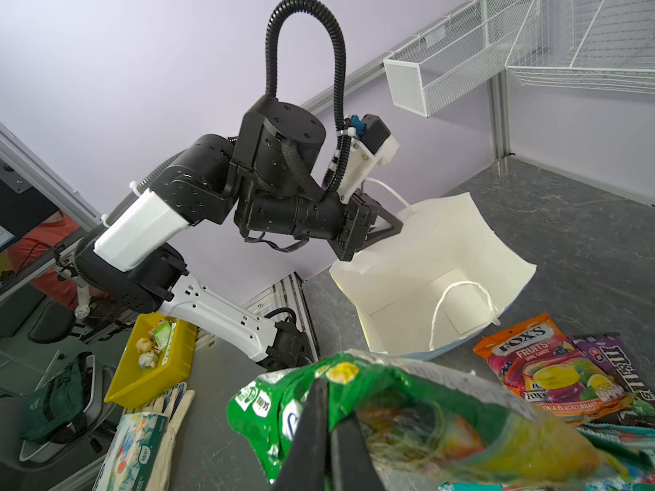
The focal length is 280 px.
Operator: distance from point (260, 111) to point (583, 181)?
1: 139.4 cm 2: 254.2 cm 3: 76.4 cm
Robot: 3
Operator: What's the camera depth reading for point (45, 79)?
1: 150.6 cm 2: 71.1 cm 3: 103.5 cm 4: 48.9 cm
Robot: 4
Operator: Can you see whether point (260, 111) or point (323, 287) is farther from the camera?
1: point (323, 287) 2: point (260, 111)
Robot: 1
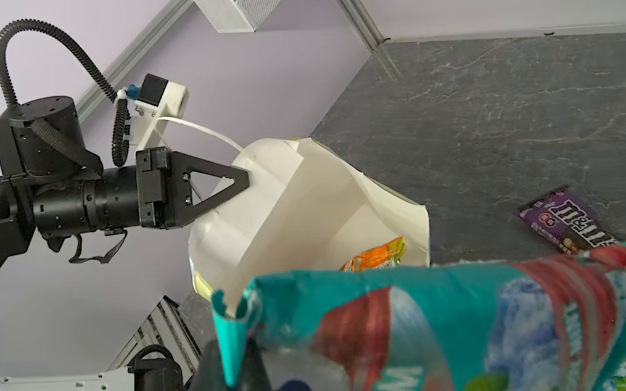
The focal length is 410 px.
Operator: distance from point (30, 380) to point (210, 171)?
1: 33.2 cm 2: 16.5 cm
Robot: 1
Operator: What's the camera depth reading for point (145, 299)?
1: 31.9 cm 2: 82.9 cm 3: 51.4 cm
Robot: 2
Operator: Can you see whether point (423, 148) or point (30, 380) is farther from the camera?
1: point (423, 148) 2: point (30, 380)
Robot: 1
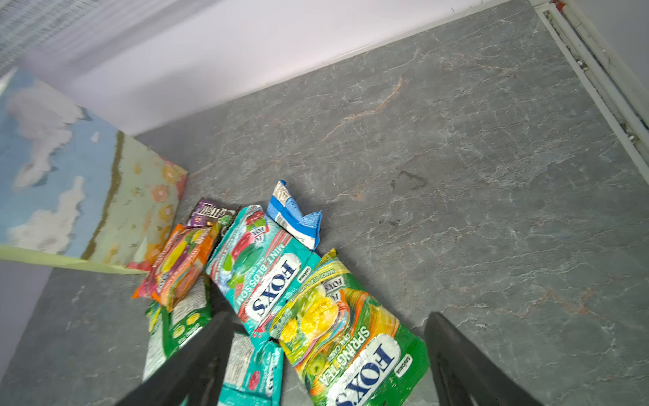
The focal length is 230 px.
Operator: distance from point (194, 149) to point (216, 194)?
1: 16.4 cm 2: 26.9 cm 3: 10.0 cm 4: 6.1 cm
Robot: 1
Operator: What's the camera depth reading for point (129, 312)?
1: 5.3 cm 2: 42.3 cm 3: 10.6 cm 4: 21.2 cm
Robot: 2
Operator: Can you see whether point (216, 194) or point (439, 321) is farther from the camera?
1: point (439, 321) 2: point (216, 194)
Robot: 2
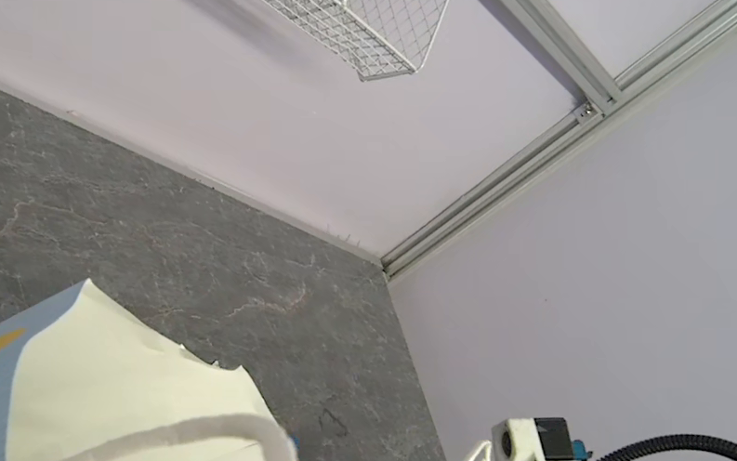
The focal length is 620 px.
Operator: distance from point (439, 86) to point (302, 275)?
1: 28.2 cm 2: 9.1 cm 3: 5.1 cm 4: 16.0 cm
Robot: 1
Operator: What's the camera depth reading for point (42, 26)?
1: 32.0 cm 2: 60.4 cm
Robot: 2
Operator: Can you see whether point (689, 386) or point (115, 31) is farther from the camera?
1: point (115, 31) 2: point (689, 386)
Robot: 2
